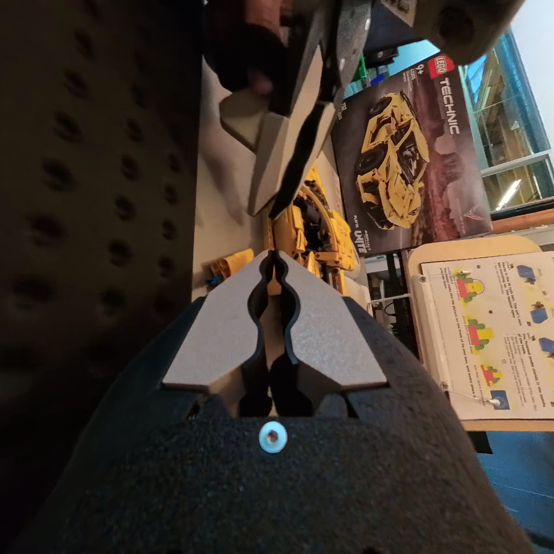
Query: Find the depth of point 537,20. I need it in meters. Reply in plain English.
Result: The estimated depth of point 537,20 from the camera is 3.039 meters.
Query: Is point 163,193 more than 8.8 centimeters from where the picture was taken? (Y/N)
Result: Y
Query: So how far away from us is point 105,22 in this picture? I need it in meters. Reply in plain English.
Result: The distance from the camera to point 105,22 is 0.108 meters.
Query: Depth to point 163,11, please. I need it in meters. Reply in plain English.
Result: The depth of point 163,11 is 0.144 meters.
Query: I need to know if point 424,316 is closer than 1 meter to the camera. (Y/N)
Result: Y
